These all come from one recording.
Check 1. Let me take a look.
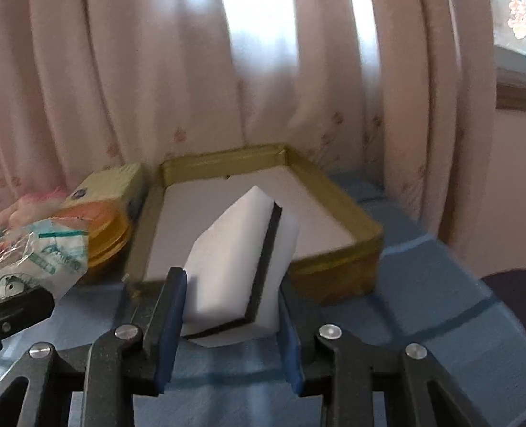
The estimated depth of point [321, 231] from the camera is 29.9 centimeters.
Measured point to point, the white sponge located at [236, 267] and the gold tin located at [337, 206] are 21.9 centimeters apart.
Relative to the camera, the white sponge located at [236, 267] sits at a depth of 9.8 centimeters.
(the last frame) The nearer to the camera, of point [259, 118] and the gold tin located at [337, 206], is the gold tin located at [337, 206].
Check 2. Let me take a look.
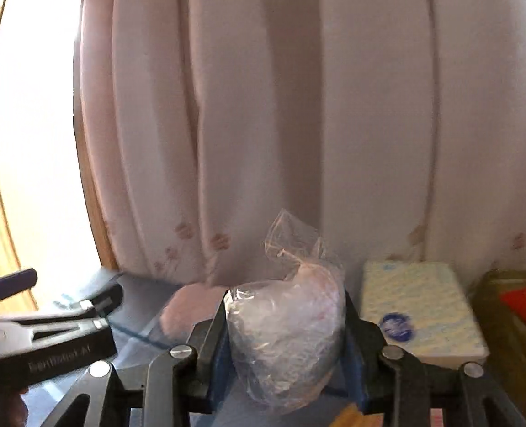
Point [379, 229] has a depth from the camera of 23.8 centimeters.
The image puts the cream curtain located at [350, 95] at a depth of 19.5 centimeters.
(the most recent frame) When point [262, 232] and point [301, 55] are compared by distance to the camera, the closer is point [301, 55].
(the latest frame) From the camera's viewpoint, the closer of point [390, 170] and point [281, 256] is point [281, 256].
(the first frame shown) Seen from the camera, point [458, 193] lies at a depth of 40.6 centimeters.
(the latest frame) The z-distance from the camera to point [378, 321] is 17.2 centimeters.
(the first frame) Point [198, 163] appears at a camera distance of 43.5 centimeters.
